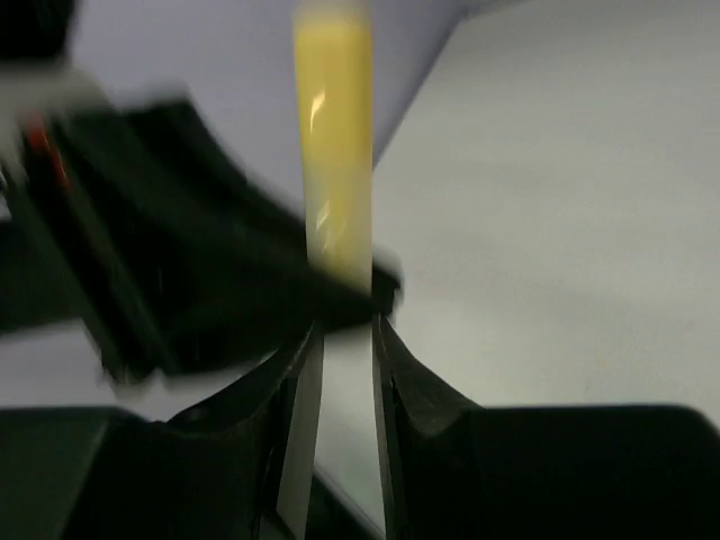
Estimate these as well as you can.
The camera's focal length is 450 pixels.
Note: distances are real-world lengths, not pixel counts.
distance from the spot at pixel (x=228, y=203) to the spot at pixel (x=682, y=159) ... 38.9 cm
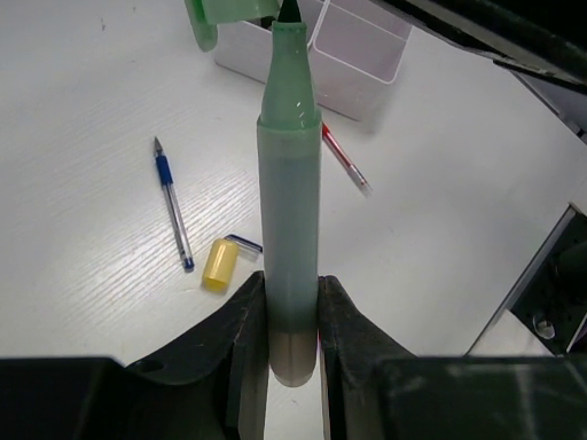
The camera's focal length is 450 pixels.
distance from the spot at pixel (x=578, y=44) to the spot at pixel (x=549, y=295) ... 50.4 cm
